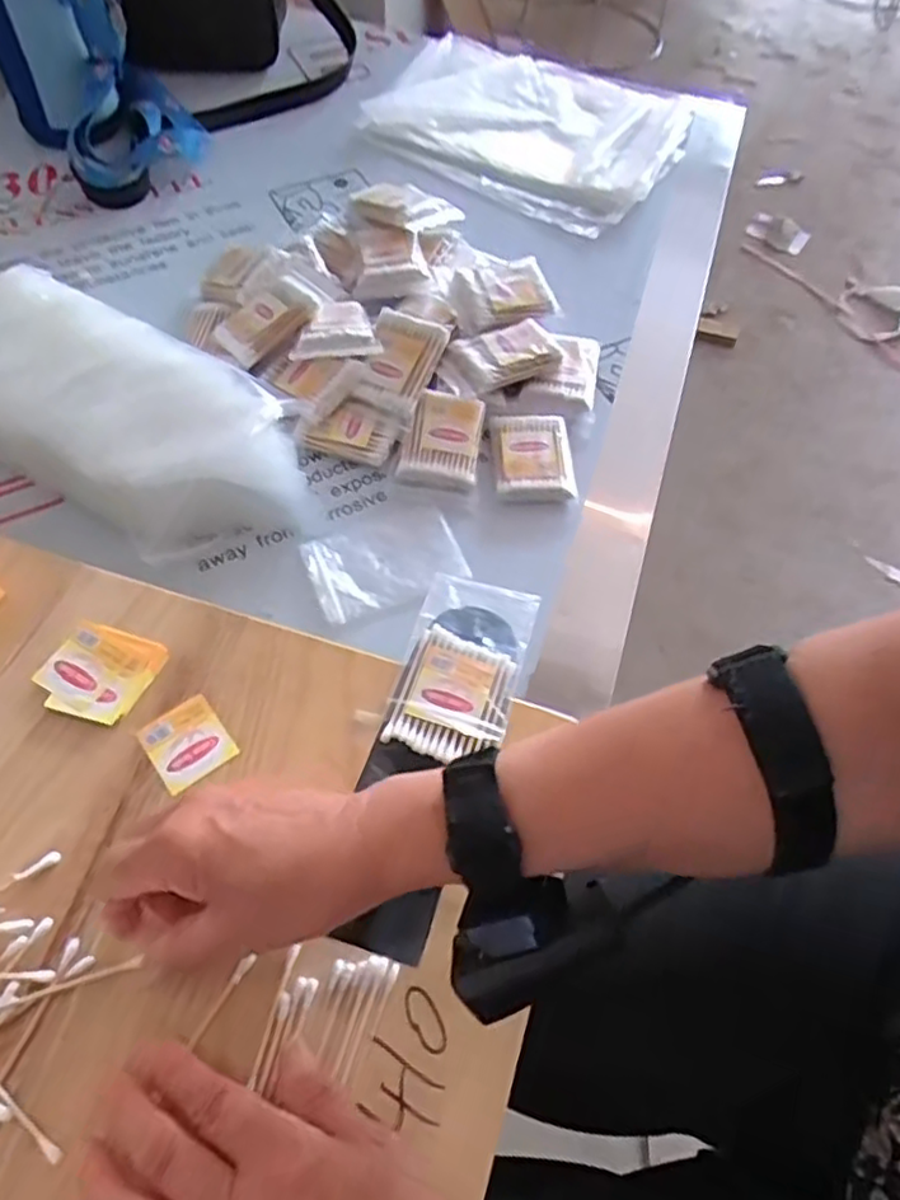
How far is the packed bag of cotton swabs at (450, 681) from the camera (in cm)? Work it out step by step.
Edges: (491, 585), (434, 760)
Actual span ≈ 10.4 cm
Span in the image = √((491 - 434)² + (760 - 585)²) = 184 px
Focal length ≈ 770 px
Depth = focal length · actual span / span in the image = 770 · 10.4 / 184 = 43.5 cm
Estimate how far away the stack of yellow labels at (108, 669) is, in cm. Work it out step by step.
Edges: (126, 632), (63, 715)
Actual span ≈ 5.7 cm
Span in the image = √((126 - 63)² + (715 - 632)²) = 104 px
Depth = focal length · actual span / span in the image = 770 · 5.7 / 104 = 42.2 cm
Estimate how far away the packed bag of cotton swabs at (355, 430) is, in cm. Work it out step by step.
Edges: (297, 428), (409, 428)
Actual span ≈ 8.4 cm
Span in the image = 409 - 297 = 112 px
Depth = focal length · actual span / span in the image = 770 · 8.4 / 112 = 57.8 cm
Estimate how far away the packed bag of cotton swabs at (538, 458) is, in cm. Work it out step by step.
Edges: (492, 458), (572, 458)
Actual span ≈ 6.0 cm
Span in the image = 572 - 492 = 80 px
Depth = focal length · actual span / span in the image = 770 · 6.0 / 80 = 57.8 cm
